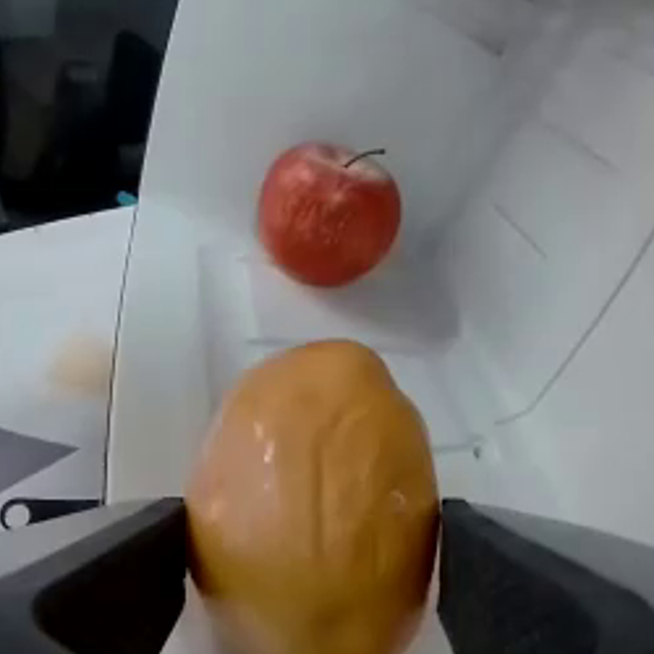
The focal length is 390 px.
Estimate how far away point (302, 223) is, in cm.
19.8
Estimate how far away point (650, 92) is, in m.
0.143
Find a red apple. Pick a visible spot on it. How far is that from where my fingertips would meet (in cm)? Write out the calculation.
Where the fingertips would meet: at (283, 492), depth: about 10.7 cm
Red apple: at (333, 215), depth: about 19.4 cm
Ahead = object depth - fingertip depth = 19.4 - 10.7 = 8.7 cm
Right of the fingertips: about 1.9 cm
Down from the fingertips: about -9.8 cm
Distance = sqrt(ahead^2 + right^2 + down^2) = sqrt(8.7^2 + 1.9^2 + (-9.8)^2) = 13.2 cm
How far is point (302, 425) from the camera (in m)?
0.086
